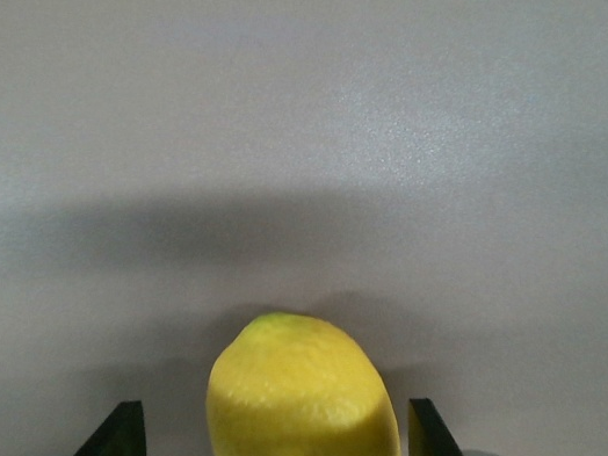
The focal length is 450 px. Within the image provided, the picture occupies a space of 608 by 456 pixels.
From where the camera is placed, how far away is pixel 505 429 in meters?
0.187

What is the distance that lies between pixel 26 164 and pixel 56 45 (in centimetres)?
4.9

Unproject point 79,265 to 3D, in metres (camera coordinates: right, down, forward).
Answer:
(-0.095, 0.016, 0.188)

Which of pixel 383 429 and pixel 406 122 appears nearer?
pixel 383 429

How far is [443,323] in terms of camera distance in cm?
18.4

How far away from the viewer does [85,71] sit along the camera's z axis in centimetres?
18.1

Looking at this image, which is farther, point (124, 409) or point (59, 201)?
point (59, 201)

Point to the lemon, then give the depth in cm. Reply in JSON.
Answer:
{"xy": [305, 421], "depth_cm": 13.6}

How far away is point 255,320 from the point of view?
164 mm

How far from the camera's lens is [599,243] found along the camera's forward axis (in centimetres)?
17.9

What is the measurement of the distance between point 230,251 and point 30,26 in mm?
119

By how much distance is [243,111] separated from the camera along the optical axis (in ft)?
0.591

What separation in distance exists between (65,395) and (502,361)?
0.189 metres

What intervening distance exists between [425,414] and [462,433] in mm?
70

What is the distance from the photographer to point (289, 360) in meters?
0.144

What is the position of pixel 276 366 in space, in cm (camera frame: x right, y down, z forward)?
(-0.9, 4.4, 14.3)

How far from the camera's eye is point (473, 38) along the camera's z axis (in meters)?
0.174
